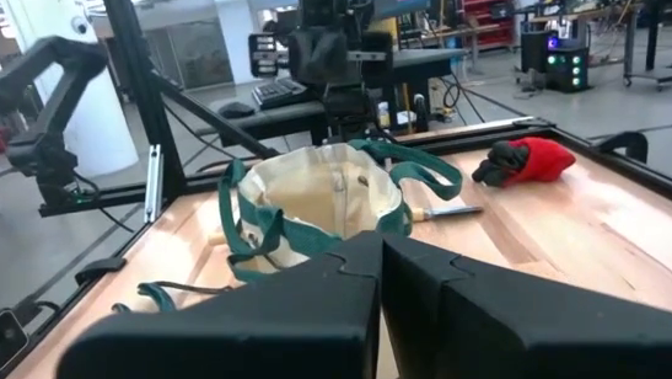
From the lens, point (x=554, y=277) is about 0.4 m away.
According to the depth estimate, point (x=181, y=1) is 4.2 m from the camera.
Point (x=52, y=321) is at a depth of 0.4 m.
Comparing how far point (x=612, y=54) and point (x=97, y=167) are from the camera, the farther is point (x=612, y=54).
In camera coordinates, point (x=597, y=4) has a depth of 3.9 m.
